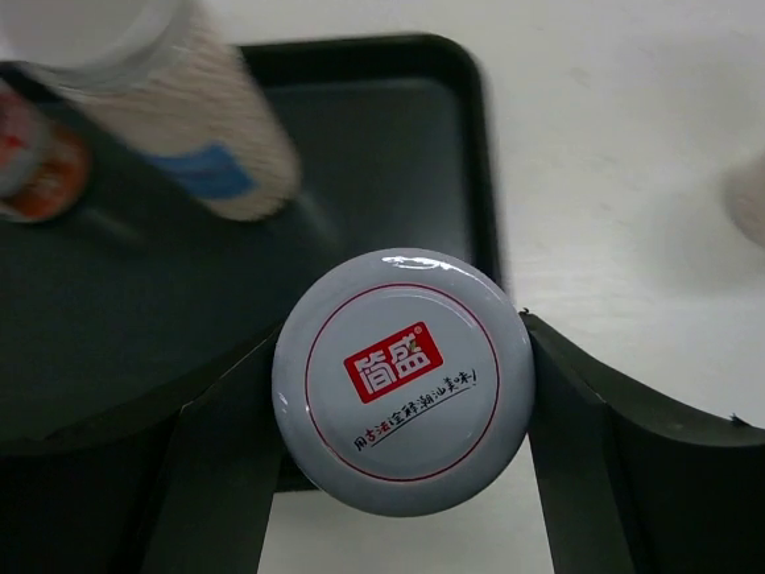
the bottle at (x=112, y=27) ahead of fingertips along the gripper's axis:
2.8 in
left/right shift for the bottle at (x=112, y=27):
left 3.5 in
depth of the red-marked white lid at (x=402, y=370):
4.3 in
